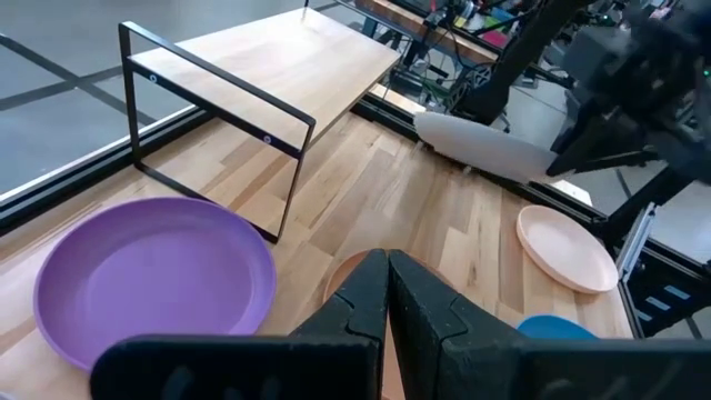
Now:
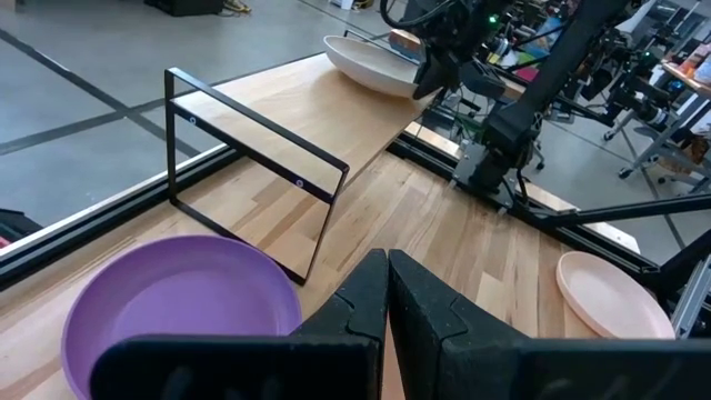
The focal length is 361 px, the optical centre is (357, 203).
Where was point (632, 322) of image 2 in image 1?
[583, 267]
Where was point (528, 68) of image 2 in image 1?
[493, 32]
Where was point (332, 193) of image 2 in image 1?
[300, 148]
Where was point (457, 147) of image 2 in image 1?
[423, 109]
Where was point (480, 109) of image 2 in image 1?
[448, 75]
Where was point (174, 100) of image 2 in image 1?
[132, 57]
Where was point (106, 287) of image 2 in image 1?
[75, 249]
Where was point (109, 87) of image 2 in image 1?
[54, 54]
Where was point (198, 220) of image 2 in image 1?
[165, 184]
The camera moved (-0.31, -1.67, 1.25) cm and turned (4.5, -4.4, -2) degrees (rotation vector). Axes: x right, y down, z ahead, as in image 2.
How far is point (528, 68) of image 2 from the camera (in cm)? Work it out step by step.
Same point in image 1: (493, 32)
Lens distortion: small
With the camera's turn undone = (493, 32) rotated by (-4.5, 4.4, 2) degrees = (526, 66)
Disparity in x = 526 - 528 = -2 px, too small to triangulate
Estimated depth ≈ 167.9 cm
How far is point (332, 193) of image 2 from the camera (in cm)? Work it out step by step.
Same point in image 1: (300, 148)
Lens distortion: small
With the camera's turn undone = (300, 148) rotated by (-4.5, 4.4, 2) degrees = (330, 176)
Disparity in y = 176 - 193 = -17 px
Pixels from centre = 176 - 203 = -27 px
Depth = (focal length × move down - pixels from centre × move ahead) / disparity = (361 × (-1.67) - (-27) × 1.25) / (-17) = (-602.87 - (-33.75)) / (-17) = -569.12 / (-17) = 33.5 cm
